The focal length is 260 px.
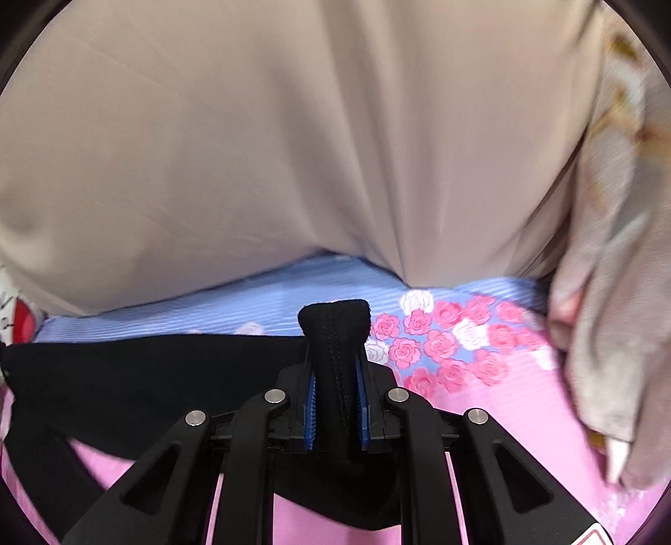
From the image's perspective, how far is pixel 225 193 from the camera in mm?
204

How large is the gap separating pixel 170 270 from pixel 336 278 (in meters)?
0.212

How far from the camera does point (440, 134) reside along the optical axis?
6.68 inches

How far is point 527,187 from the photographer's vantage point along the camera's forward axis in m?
0.194

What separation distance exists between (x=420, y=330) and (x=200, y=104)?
0.292 metres

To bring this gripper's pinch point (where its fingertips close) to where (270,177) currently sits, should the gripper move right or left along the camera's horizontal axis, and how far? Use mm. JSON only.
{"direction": "left", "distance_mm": 59}

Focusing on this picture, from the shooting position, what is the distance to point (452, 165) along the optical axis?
7.40 inches

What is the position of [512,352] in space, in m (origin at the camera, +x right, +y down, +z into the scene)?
(0.178, 0.072, 0.214)

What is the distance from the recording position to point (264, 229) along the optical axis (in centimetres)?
25.0

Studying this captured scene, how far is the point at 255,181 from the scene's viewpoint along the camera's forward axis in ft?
0.671

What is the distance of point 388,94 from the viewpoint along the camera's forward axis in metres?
0.153

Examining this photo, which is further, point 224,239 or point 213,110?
point 224,239

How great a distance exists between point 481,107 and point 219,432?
0.829 feet

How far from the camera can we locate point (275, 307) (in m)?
0.315

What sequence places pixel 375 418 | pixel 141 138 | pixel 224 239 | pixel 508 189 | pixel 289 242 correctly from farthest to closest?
pixel 289 242 → pixel 224 239 → pixel 508 189 → pixel 141 138 → pixel 375 418

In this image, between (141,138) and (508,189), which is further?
(508,189)

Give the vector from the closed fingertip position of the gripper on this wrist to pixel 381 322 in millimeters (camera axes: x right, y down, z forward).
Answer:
(47, 8, 149)

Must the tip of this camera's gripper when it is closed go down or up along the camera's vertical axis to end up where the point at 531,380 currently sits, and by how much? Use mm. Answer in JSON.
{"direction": "down", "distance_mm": 60}

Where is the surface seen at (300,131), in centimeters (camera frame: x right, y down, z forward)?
(-3.0, -11.8, 17.8)

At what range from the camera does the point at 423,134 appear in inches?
6.76

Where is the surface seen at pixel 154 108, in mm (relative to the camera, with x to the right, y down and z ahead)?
(-142, -134, 127)

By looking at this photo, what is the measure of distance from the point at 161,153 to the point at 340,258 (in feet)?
0.832

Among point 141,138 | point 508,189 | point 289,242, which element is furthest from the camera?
point 289,242

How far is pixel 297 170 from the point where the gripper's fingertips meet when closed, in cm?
15.8

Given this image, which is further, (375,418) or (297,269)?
(297,269)

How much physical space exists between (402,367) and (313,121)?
23.2cm

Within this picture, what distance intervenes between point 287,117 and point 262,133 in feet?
0.078
